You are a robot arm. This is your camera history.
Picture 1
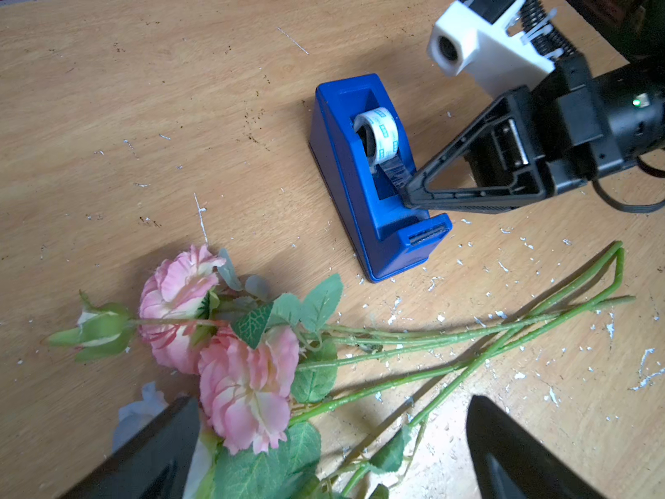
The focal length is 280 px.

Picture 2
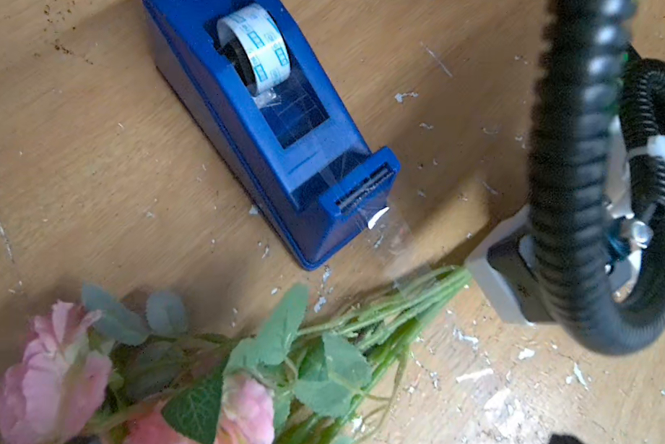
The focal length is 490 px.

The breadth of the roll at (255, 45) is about 26 millimetres.
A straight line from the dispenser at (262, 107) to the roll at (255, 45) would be 28 millimetres long.
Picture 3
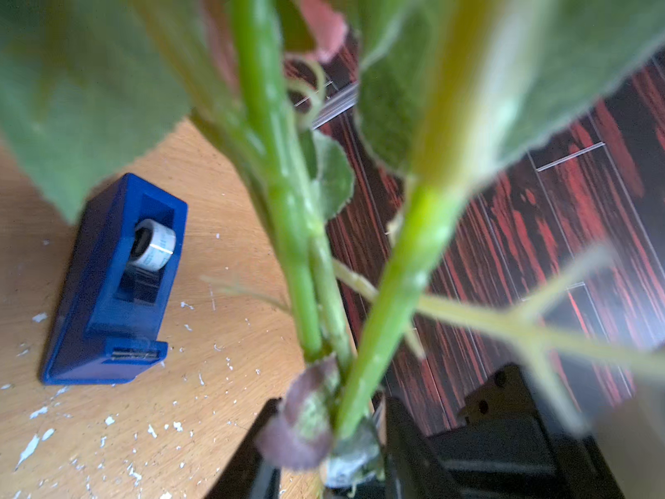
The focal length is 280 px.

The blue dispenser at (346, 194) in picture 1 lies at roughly 232 millimetres from the camera.
